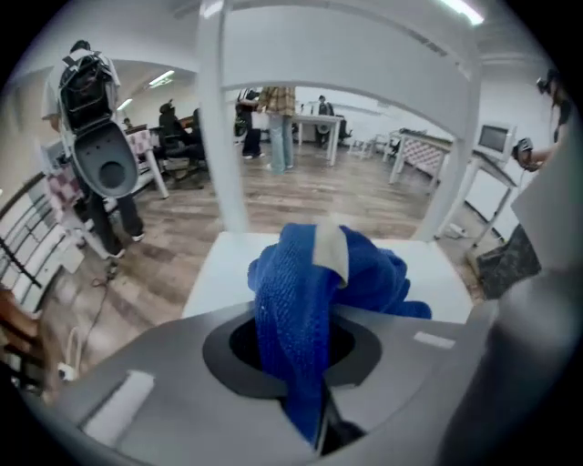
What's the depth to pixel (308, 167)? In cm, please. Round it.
195 centimeters
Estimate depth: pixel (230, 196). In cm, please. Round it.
17 centimeters
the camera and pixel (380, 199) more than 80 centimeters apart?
yes
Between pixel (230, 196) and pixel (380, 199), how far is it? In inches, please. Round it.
59 inches
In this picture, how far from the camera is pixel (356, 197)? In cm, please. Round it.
123 centimeters
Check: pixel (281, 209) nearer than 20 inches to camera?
no
